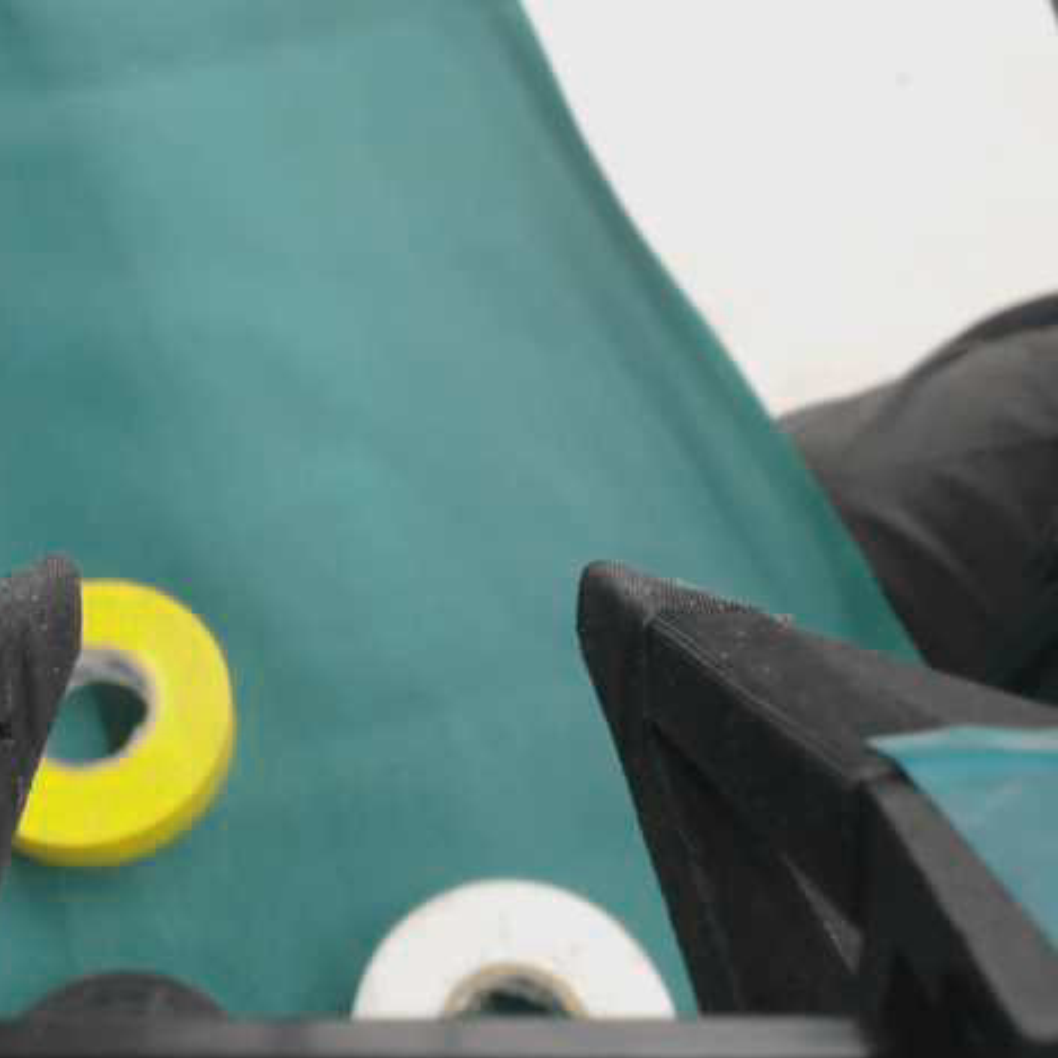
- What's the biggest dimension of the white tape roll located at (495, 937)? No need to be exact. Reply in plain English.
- 0.06 metres end to end.
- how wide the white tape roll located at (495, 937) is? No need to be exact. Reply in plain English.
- My estimate is 0.03 metres.
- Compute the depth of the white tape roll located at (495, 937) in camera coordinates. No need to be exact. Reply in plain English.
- I'd say 0.34 metres.
